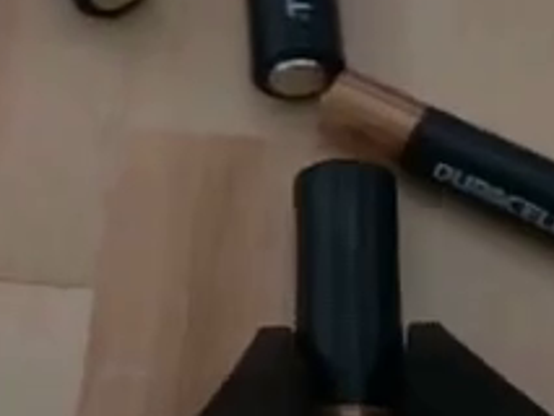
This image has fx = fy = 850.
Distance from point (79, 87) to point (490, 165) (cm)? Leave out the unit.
6.3
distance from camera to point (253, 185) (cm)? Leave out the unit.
12.4
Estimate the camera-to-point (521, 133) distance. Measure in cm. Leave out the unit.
12.5
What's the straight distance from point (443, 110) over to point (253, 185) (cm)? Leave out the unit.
3.1
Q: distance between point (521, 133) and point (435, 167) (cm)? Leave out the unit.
1.8
